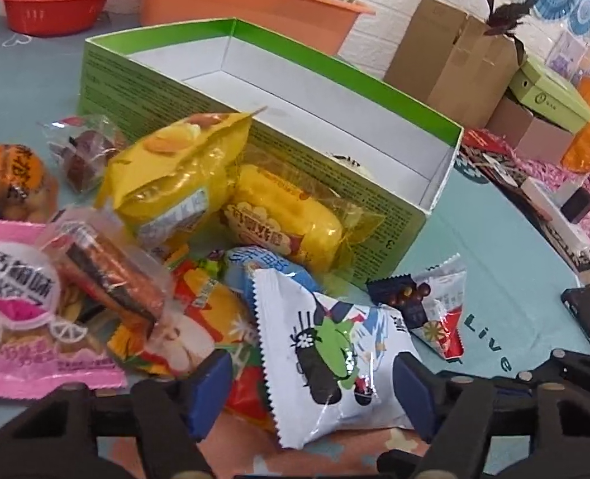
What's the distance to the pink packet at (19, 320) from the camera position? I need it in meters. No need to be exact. 0.13 m
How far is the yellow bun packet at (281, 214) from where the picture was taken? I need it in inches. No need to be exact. 8 in
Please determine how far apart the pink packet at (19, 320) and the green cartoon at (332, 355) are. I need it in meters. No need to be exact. 0.12 m
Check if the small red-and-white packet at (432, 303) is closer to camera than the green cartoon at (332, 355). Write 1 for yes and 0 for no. 0
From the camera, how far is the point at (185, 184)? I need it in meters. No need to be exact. 0.16 m
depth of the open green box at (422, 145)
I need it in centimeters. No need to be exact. 39 cm
